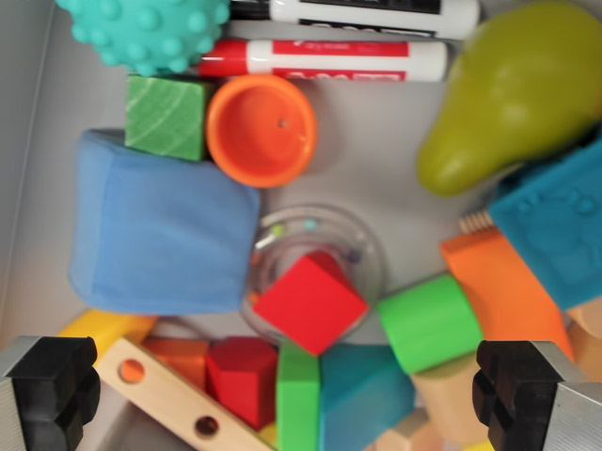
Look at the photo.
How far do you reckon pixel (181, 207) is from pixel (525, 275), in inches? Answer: They're about 7.0 in apart.
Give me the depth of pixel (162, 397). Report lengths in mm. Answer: It's 251 mm away.
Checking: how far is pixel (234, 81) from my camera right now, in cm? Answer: Somewhere near 21.2 cm.
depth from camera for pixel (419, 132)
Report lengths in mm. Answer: Pixel (419, 132) sits about 251 mm away.
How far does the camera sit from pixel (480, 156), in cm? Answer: The depth is 21.5 cm.
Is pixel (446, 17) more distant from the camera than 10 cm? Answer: yes
